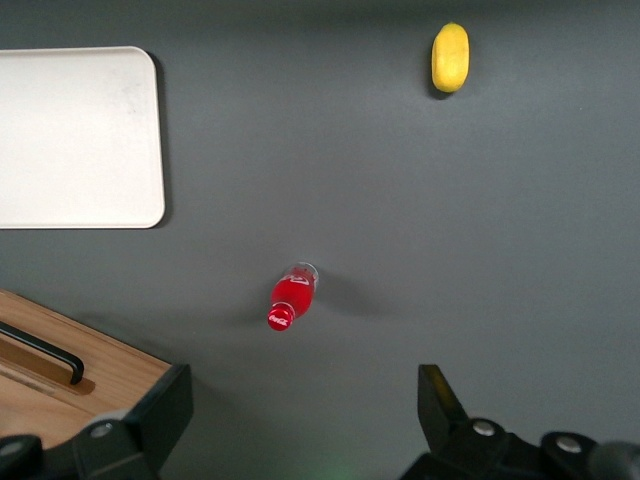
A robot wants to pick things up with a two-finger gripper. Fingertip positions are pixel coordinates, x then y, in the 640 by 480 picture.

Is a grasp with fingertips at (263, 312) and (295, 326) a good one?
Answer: Yes

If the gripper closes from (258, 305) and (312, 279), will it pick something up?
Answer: No

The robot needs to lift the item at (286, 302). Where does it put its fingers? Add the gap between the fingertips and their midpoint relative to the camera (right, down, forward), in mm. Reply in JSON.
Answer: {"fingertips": [[262, 287], [302, 335]], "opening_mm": 74, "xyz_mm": [-50, 84, 459]}

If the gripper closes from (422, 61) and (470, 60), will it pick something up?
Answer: Yes

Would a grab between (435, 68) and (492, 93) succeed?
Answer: No

